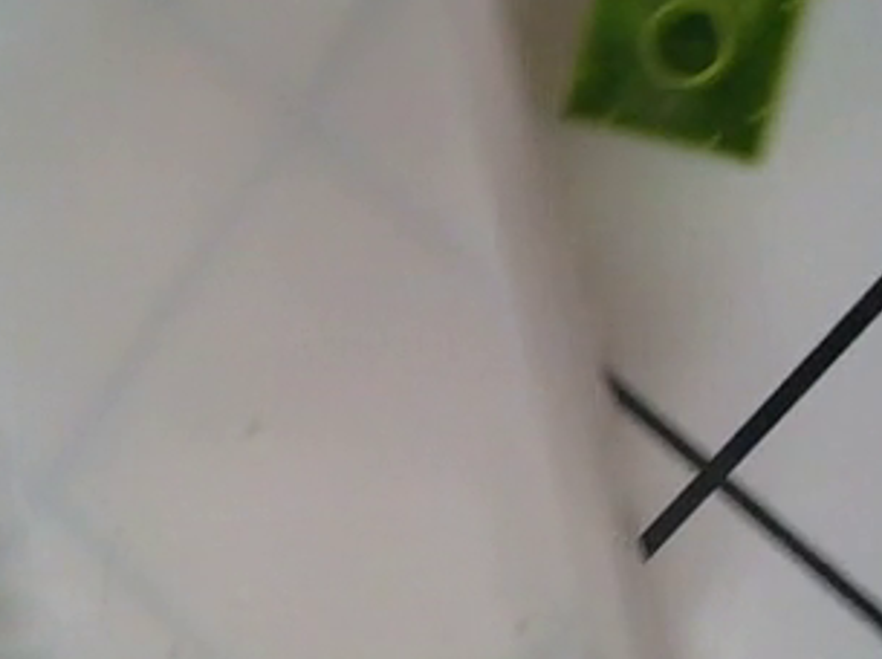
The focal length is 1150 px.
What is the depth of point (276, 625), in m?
0.234
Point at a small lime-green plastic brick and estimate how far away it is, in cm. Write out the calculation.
Location: (683, 50)
Edge pixels: (595, 9), (788, 58)
Span in the image = √((788 − 595)² + (58 − 9)²) = 199 px
Physical span ≈ 3.0 cm
Depth = focal length × physical span ÷ span in the image = 1150 × 3.0 ÷ 199 = 17.3 cm
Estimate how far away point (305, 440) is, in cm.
22.5
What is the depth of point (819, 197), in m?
0.188
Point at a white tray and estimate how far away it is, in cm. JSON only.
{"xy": [88, 307], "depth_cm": 23.7}
